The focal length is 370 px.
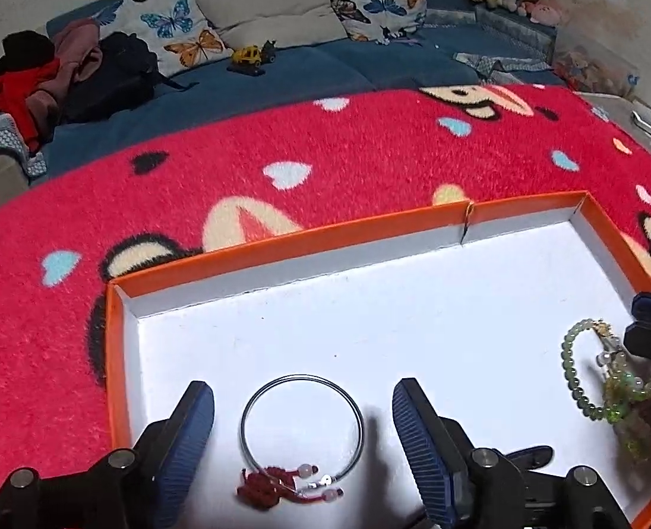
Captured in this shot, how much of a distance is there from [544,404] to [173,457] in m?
0.165

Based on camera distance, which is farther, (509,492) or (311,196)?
(311,196)

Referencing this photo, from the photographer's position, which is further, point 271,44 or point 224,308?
point 271,44

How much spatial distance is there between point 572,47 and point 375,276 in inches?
78.26

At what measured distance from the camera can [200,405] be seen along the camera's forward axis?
0.103 m

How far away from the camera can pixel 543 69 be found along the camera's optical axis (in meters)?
1.388

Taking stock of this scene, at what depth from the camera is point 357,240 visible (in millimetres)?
177

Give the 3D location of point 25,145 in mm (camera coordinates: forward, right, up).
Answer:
(768, -875, 378)

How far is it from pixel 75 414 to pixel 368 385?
142 millimetres

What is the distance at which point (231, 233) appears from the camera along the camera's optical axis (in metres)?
0.207

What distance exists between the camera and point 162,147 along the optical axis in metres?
0.266

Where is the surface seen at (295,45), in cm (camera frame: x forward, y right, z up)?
(131.8, -10.9, 91.2)

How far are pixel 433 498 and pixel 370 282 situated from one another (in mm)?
121

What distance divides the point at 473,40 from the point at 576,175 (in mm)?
1753

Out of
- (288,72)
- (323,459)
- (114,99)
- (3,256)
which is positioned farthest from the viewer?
(288,72)

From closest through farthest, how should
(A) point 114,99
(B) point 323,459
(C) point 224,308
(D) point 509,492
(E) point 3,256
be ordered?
(D) point 509,492 → (B) point 323,459 → (C) point 224,308 → (E) point 3,256 → (A) point 114,99

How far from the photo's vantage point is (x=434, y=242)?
0.196 m

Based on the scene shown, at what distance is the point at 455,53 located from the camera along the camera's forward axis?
4.473 feet

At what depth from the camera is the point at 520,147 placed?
0.287m

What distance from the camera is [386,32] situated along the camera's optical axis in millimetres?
1470

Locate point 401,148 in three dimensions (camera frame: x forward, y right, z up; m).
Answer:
(0.267, 0.059, 0.089)

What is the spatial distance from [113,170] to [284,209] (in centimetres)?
15.1

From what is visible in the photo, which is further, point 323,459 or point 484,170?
point 484,170
